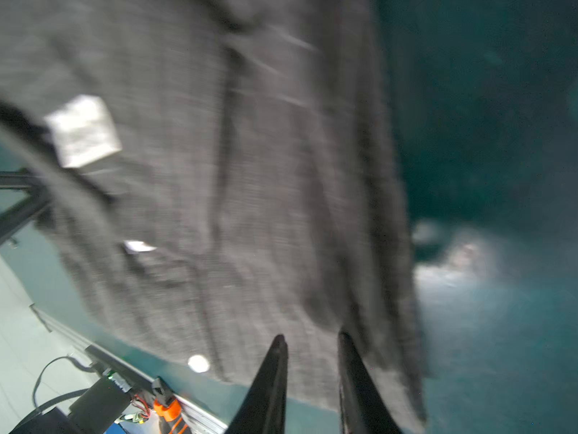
Of the surface at [48, 32] and the surface at [183, 306], is the latter farther from the camera?
yes

What's the camera depth reading for the surface at [552, 220]? Answer in a sentence.
Seen from the camera, the surface at [552, 220] lies at a depth of 0.070 m.

What depth does the camera see the surface at [496, 150] at? Answer in a sentence.
In this image, the depth of the surface at [496, 150] is roughly 0.070 m.

How far away does the surface at [109, 136] sit from the point where this was shot? Answer in a sentence.
The distance from the camera to the surface at [109, 136] comes out to 0.097 m.

Find the distance between the surface at [321, 405] and the camera. Answer in a sentence.
The z-distance from the camera to the surface at [321, 405] is 0.129 m.

What distance is there between the surface at [48, 32] and the surface at [552, 220]? Answer in a sentence.
A string stretched from the surface at [48, 32] to the surface at [552, 220] would measure 0.175 m.

